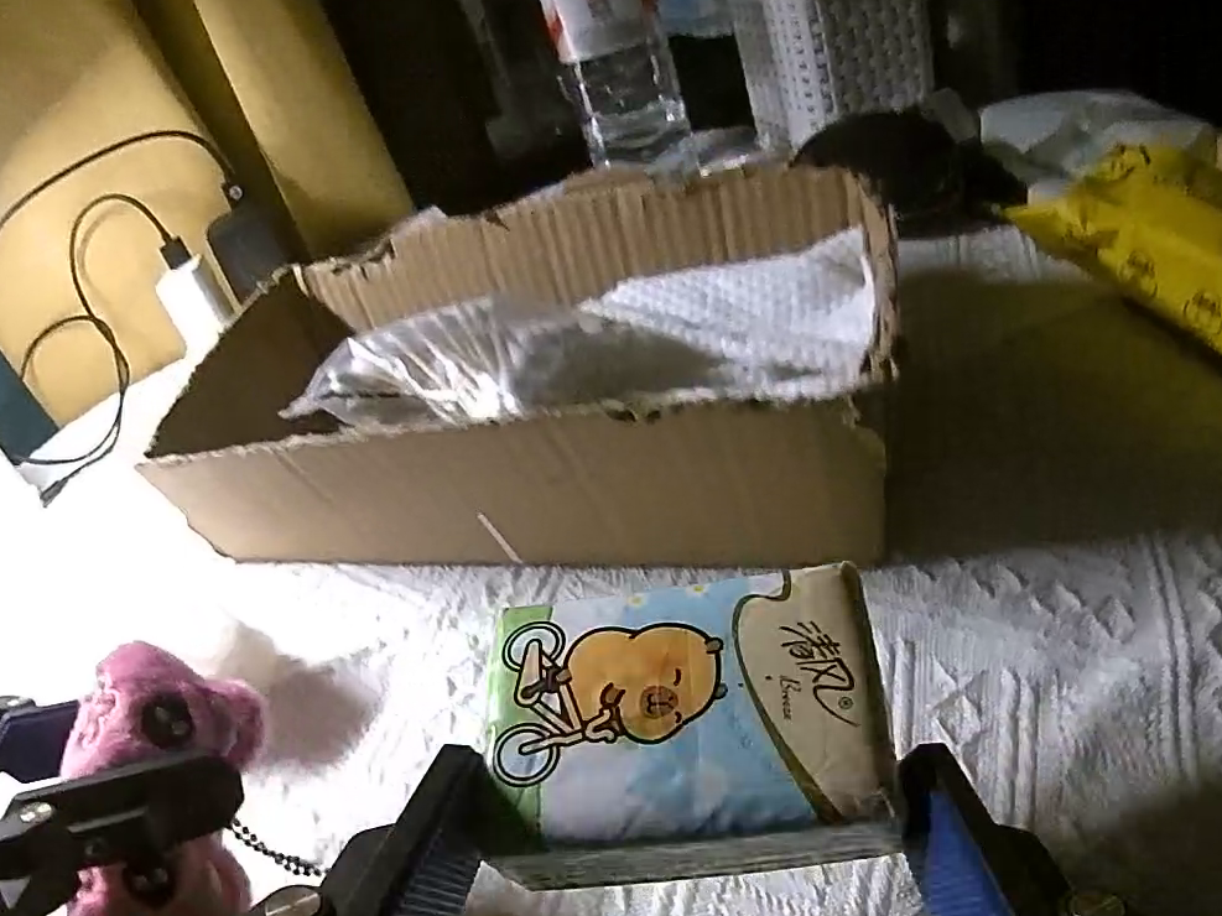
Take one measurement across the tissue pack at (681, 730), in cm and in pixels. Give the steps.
True size ≈ 6.0 cm
Opposite edges: (488, 755), (883, 706)
Size in pixels = √((883 − 488)² + (755 − 706)²) = 398 px
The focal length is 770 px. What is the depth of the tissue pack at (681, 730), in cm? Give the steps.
Distance = focal length × true size / size in pixels = 770 × 6.0 / 398 = 11.6 cm
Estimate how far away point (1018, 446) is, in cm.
22.9
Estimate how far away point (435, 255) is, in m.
0.28
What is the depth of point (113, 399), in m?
0.41
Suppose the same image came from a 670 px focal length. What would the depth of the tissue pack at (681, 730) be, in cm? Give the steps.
Distance = focal length × true size / size in pixels = 670 × 6.0 / 398 = 10.1 cm
